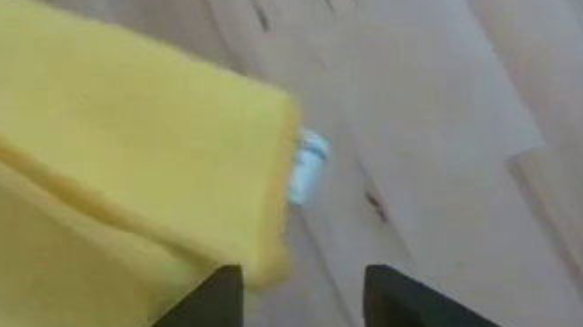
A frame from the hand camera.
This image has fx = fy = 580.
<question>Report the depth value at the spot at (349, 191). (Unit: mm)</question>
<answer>184</answer>
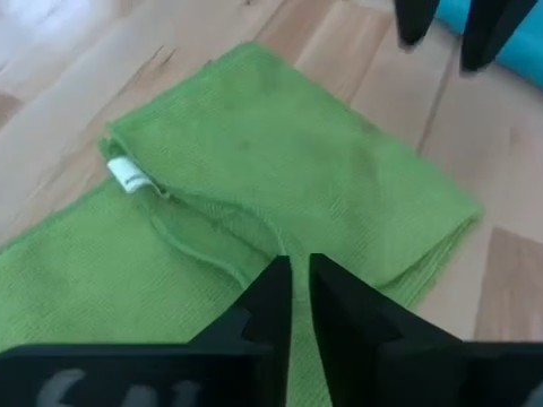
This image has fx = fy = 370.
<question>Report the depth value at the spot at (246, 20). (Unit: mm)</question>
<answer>257</answer>
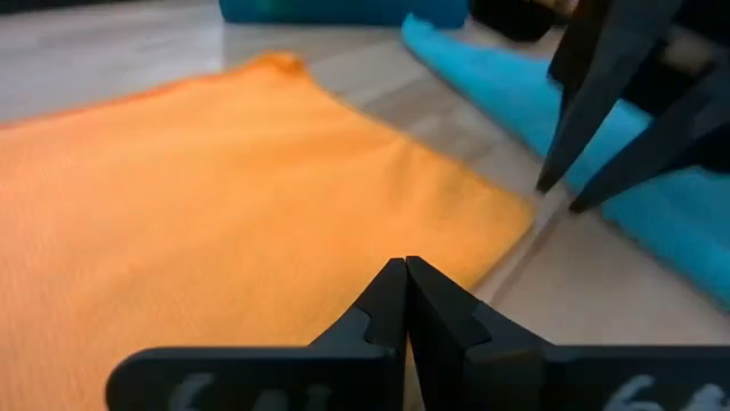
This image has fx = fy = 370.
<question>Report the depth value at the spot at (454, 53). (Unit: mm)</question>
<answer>298</answer>
